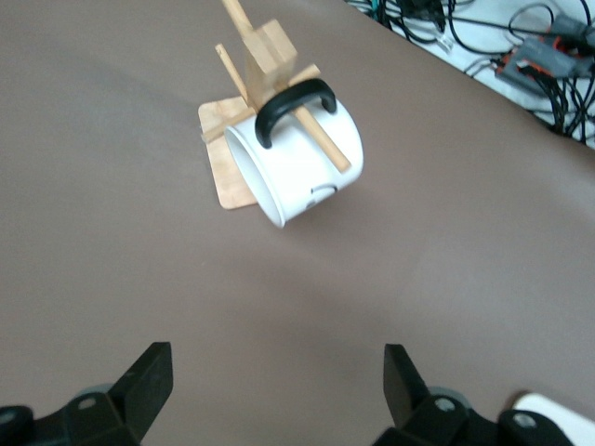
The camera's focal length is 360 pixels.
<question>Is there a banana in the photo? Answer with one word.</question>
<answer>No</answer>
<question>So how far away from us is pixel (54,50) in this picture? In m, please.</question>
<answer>Roughly 0.520 meters.</answer>
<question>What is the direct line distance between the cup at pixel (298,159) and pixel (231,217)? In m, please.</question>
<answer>Roughly 0.304 meters.</answer>
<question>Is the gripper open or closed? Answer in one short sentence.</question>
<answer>The gripper is open.</answer>
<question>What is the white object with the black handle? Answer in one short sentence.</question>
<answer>It is a mug.</answer>
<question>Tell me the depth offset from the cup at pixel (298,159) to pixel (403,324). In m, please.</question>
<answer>Roughly 0.320 meters.</answer>
